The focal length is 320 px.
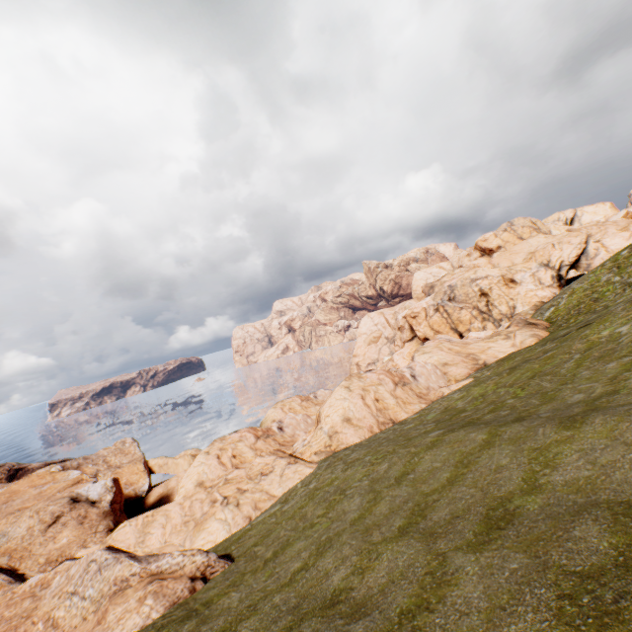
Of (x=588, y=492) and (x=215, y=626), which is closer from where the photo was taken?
(x=588, y=492)

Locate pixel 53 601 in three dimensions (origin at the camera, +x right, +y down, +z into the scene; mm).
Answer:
(-13288, 14489, 16016)

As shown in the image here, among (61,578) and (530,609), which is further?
(61,578)

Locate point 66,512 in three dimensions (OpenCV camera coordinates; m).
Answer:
(-25.00, 19.66, 31.69)

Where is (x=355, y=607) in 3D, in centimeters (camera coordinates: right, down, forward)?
(100, 727, 787)

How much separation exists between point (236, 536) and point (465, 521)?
626 inches

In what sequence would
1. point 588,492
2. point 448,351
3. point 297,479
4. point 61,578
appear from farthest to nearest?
1. point 448,351
2. point 297,479
3. point 61,578
4. point 588,492

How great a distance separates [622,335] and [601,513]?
19969mm

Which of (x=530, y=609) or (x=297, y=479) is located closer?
(x=530, y=609)

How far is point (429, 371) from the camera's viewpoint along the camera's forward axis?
38.9m

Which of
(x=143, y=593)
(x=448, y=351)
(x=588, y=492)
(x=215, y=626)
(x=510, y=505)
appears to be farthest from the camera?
(x=448, y=351)

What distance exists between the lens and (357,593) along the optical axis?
8.41 metres

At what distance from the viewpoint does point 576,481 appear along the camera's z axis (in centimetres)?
891

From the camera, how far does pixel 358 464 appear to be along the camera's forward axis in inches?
785

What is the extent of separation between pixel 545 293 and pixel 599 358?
4706cm

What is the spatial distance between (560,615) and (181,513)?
81.1ft

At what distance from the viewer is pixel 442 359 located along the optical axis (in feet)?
140

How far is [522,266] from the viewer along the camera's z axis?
2544 inches

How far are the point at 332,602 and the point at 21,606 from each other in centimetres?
1950

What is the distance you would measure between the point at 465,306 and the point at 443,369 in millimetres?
27636

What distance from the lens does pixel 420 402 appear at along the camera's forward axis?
3278 centimetres

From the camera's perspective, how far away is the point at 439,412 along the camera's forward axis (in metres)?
26.8

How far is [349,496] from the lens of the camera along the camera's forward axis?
52.8 feet
